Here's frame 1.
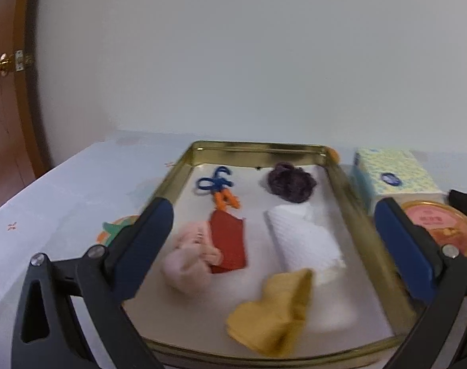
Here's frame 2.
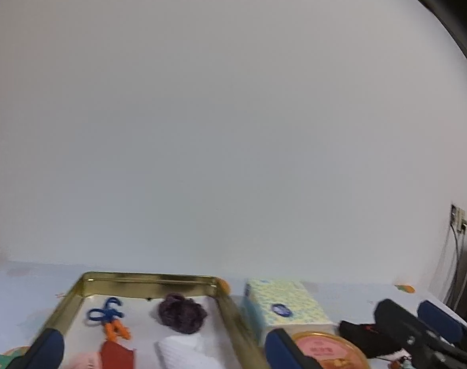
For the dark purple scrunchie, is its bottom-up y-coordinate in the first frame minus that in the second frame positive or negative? Positive
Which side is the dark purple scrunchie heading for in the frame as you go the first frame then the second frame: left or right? Left
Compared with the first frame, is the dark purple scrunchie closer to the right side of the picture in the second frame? No
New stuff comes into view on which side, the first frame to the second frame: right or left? Right
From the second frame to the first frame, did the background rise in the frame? Yes
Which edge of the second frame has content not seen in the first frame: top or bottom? Top
